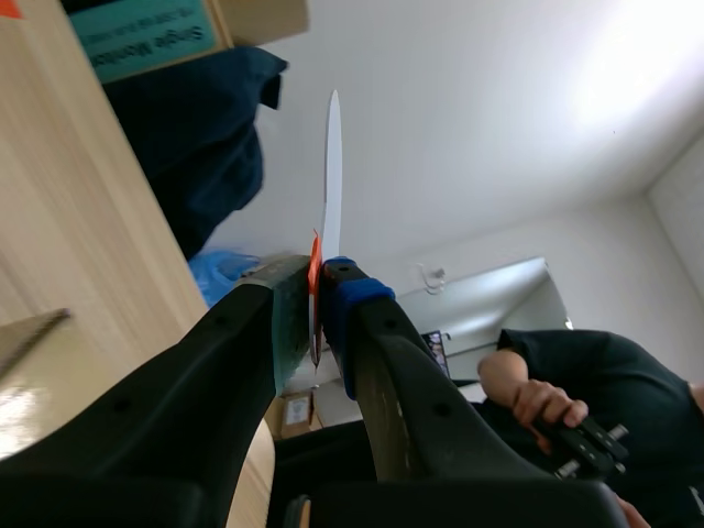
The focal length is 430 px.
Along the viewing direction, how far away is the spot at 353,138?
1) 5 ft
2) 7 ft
1)
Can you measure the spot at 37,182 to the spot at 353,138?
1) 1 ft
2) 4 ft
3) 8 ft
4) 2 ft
2)
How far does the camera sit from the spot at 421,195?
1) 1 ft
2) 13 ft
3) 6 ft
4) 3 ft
3)
